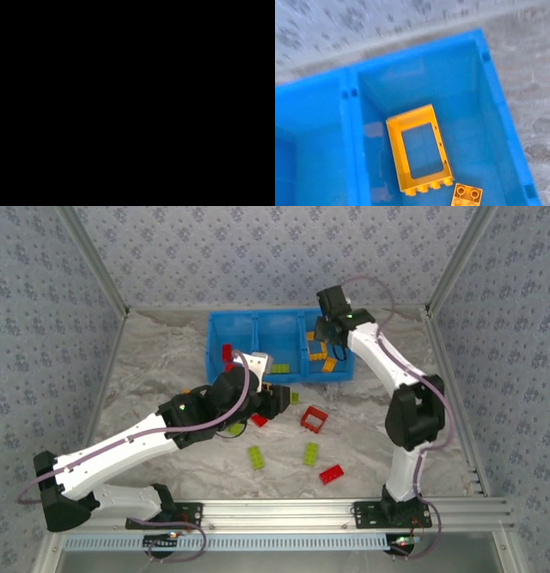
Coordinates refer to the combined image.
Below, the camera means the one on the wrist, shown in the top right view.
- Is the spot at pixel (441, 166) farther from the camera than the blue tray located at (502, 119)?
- Yes.
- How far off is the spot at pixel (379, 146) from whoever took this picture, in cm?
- Around 30.2cm.
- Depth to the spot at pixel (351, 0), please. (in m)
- Around 0.409m.
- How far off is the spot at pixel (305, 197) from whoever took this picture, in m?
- Around 0.364m.
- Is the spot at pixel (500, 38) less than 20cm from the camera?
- No.
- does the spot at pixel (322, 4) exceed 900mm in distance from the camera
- No.
